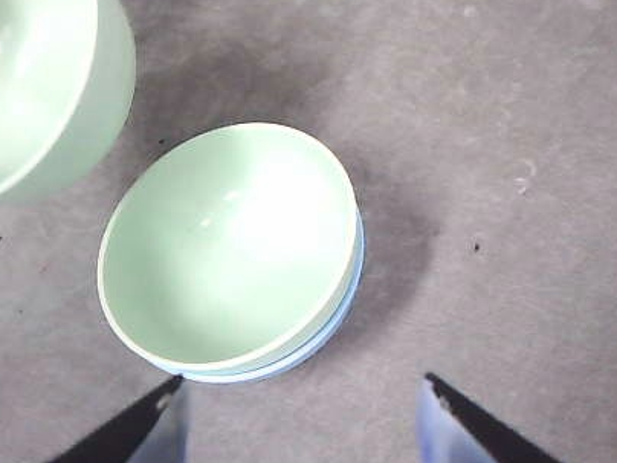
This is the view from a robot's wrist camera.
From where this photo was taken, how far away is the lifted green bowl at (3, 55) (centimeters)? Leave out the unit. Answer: 38.5
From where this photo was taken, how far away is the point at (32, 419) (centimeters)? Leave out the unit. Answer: 38.9
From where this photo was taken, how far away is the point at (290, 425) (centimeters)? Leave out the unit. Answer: 36.0
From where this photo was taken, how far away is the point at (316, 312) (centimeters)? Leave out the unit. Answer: 31.9
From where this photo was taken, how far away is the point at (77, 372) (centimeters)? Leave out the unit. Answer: 39.6
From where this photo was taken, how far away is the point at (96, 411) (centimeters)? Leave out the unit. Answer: 38.4
